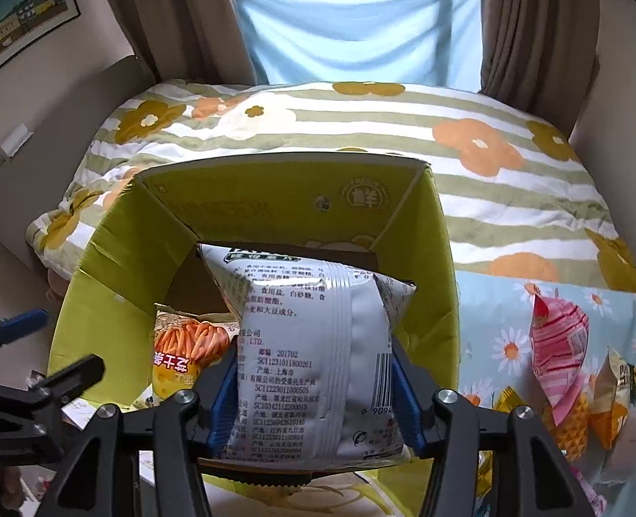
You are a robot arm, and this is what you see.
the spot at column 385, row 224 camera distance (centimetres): 27.5
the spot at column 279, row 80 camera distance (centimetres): 131.2
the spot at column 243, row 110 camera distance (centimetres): 95.7
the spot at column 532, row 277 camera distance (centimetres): 44.4
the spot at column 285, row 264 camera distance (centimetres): 10.5
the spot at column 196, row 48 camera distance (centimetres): 109.8
